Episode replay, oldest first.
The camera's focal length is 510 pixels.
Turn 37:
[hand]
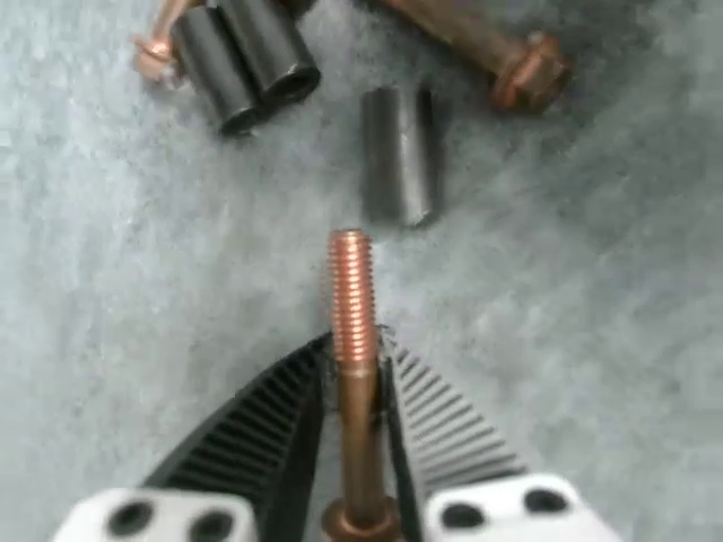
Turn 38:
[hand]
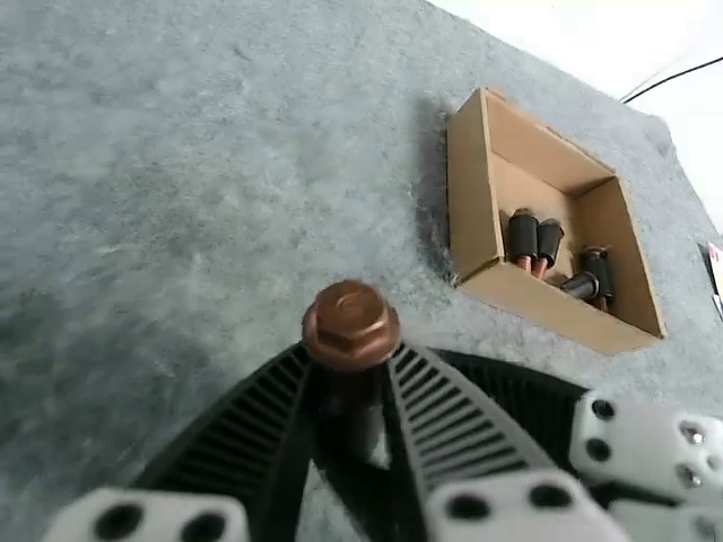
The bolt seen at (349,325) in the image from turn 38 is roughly 2.2 cm across.
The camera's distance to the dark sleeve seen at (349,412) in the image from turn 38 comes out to 12.3 cm.
